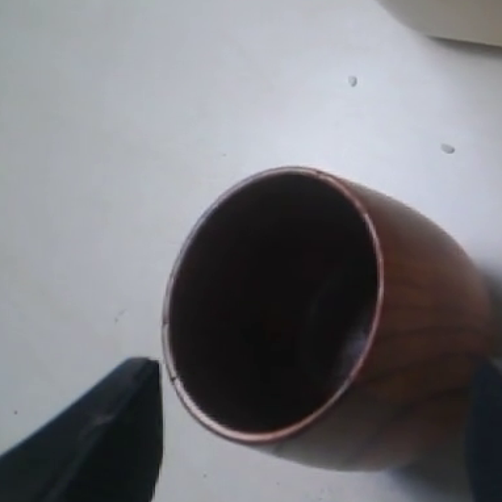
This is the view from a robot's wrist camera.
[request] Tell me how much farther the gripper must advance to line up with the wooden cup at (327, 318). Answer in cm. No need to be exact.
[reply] 9 centimetres.
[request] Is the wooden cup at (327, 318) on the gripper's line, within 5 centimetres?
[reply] Yes.
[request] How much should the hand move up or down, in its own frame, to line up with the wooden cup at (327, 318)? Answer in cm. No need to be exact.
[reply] Down 3 centimetres.
